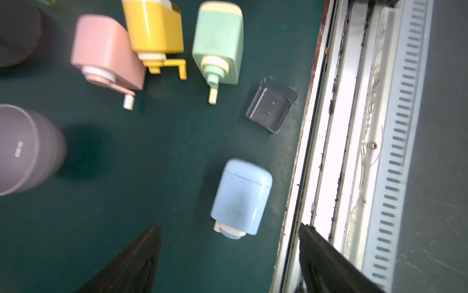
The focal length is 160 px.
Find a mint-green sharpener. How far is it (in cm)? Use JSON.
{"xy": [218, 43], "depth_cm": 18.6}
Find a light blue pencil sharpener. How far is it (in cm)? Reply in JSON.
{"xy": [242, 193], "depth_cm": 16.9}
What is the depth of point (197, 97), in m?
0.264
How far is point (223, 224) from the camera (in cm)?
17.7
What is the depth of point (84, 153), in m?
0.271
